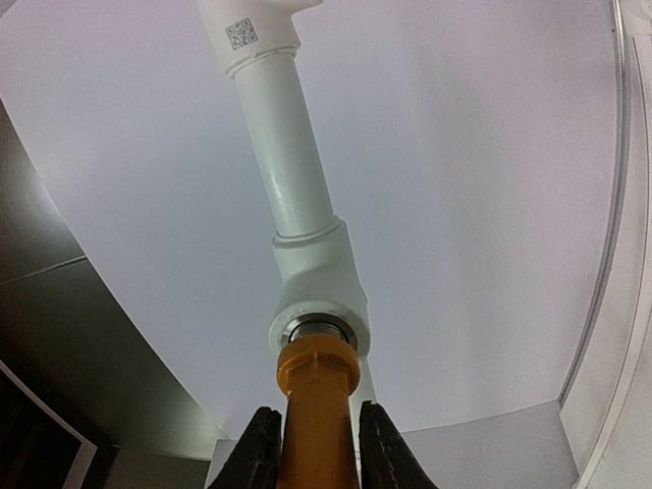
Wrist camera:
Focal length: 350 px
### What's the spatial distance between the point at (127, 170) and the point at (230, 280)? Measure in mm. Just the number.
246

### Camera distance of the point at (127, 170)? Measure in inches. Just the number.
18.6

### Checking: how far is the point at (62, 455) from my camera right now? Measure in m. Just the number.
1.060

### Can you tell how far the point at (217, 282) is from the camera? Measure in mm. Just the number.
579

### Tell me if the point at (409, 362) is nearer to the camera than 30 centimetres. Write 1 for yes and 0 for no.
0

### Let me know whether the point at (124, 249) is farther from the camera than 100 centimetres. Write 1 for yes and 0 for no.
0

